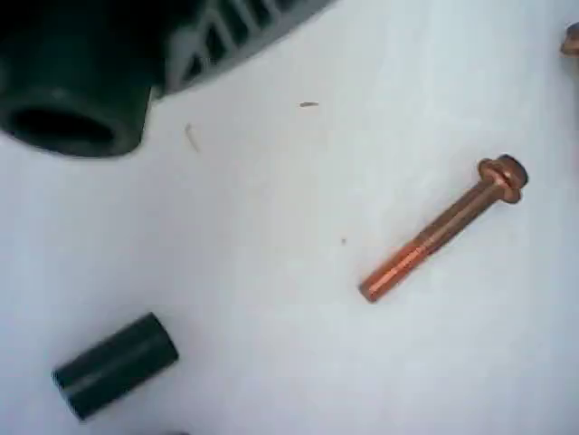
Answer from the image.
Question: Estimate the camera's range to the surface at (466, 248).
Answer: 25.7 cm.

Question: What's the camera depth reading for the surface at (576, 260)?
Answer: 23.8 cm.

Question: What distance separates the surface at (576, 260) from the surface at (409, 294)?
Answer: 9.6 cm.

